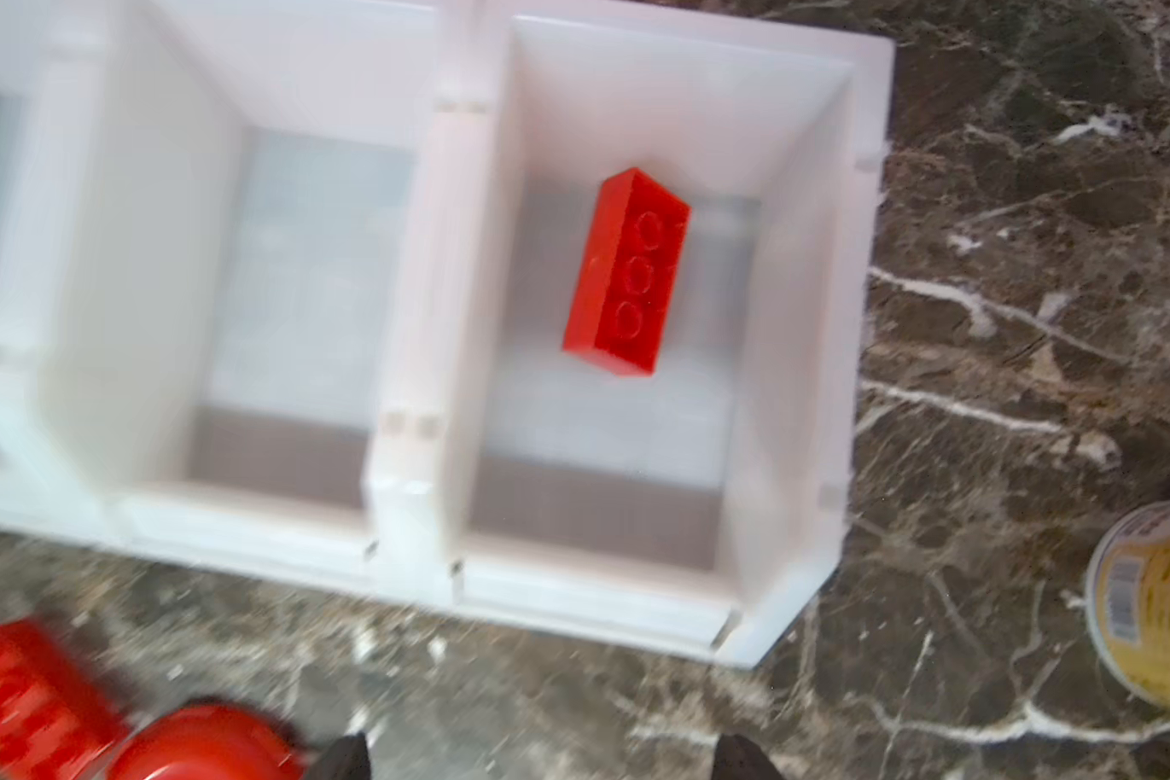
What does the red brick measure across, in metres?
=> 0.035m
